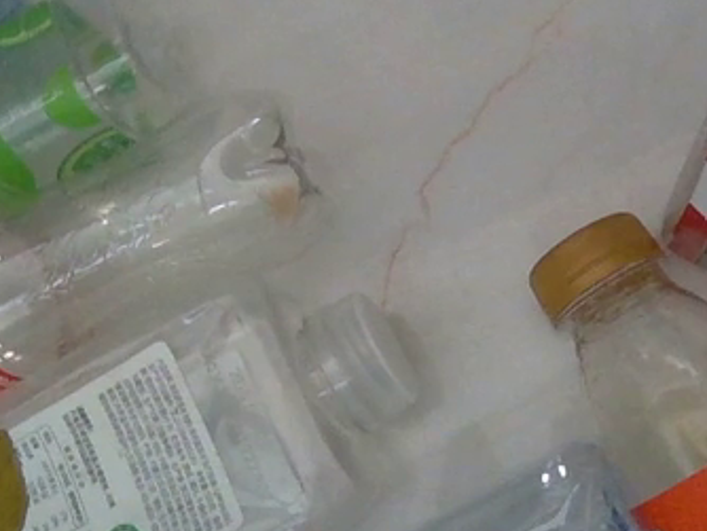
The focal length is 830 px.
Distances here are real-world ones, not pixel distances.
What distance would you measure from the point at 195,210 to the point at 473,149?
0.330ft

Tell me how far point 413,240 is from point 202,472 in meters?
0.106

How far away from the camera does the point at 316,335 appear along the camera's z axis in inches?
10.15

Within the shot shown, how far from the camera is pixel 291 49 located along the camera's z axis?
0.325 m

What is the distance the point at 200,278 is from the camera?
0.896 ft

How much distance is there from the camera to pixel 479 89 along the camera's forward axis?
0.990 ft

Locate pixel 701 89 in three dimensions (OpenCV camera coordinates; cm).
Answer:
(12.3, -6.2, 28.0)

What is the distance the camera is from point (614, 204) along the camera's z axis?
282mm

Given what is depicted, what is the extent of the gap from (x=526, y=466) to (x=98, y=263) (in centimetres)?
15.5

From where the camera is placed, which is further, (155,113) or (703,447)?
(155,113)

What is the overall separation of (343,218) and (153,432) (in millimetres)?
99

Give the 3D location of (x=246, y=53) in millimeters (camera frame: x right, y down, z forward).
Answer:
(-43, -85, 330)

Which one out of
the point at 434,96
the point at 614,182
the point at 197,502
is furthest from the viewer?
the point at 434,96

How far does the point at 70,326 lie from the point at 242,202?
0.231 ft

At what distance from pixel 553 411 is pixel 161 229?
0.462ft

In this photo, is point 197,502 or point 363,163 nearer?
point 197,502

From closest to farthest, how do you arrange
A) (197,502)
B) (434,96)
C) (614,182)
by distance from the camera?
1. (197,502)
2. (614,182)
3. (434,96)

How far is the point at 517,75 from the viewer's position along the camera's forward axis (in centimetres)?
29.9

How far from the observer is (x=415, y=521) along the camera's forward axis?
28.2cm

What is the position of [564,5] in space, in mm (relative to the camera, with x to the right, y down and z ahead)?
(79, -97, 299)

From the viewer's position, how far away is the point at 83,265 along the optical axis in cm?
28.1

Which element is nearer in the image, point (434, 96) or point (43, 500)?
point (43, 500)

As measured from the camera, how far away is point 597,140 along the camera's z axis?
0.287 metres
